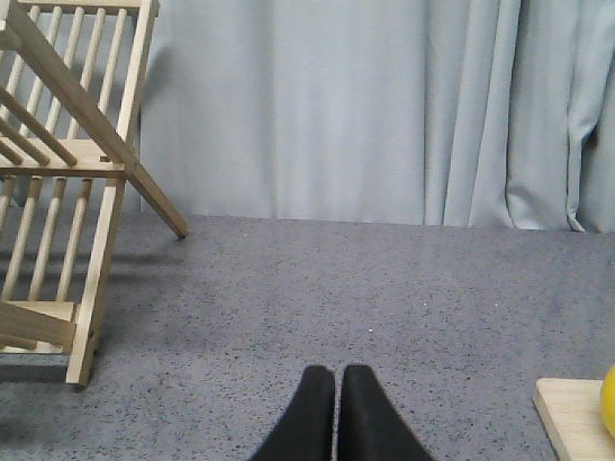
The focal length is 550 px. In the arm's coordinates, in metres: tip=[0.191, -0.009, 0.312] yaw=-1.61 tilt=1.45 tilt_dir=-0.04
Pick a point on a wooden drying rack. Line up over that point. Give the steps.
Wooden drying rack: at (21, 146)
Where the gripper would land: below the picture
Error right in the picture ≈ -0.239 m
Error up in the picture ≈ 0.331 m
Picture right, in the arm's axes = (cos(yaw), sin(yaw)) = (cos(-1.61), sin(-1.61)) = (-0.039, -0.999)
Picture up, in the arm's axes = (-sin(yaw), cos(yaw)) = (0.999, -0.039)
Move = error right · picture right + error up · picture up = -0.239 · (-0.039, -0.999) + 0.331 · (0.999, -0.039) = (0.340, 0.226) m
Target = tip + move = (0.191, -0.009) + (0.340, 0.226) = (0.531, 0.217) m
Length of the move = √(0.340² + 0.226²) = 0.408 m
Already lined up (within 0.02 m)? 0.408 ≥ 0.02, so no
